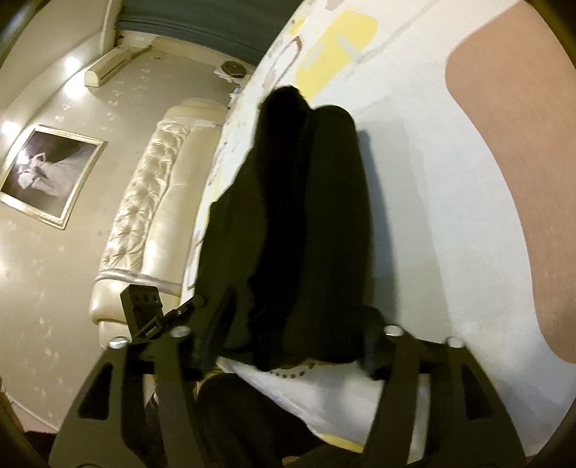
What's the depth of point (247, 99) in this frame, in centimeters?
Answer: 92.6 centimeters
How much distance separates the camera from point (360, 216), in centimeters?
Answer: 10.3 centimeters
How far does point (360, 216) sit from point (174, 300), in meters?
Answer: 1.175 meters
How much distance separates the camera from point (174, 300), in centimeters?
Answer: 102.6 centimeters
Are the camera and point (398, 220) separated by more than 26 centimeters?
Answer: nope
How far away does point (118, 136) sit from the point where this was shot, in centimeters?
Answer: 141.9 centimeters
